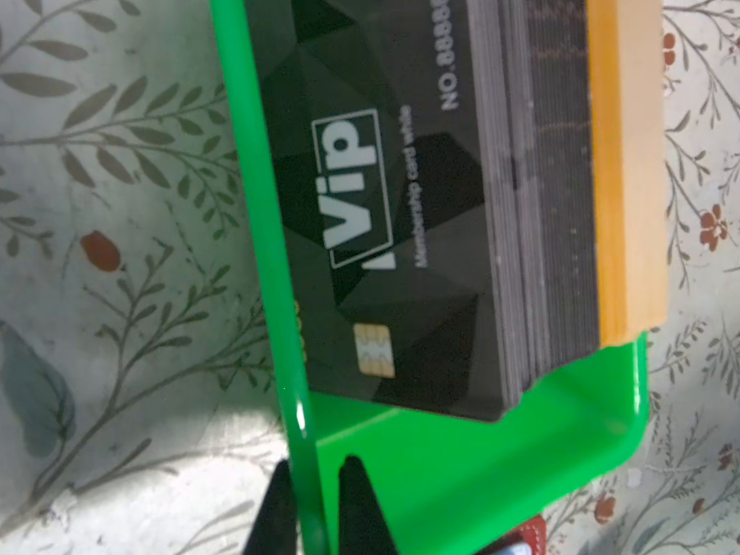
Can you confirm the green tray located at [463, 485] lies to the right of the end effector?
Yes.
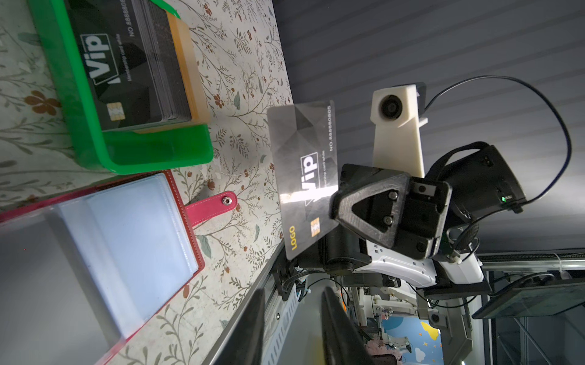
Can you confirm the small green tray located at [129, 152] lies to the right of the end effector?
No.
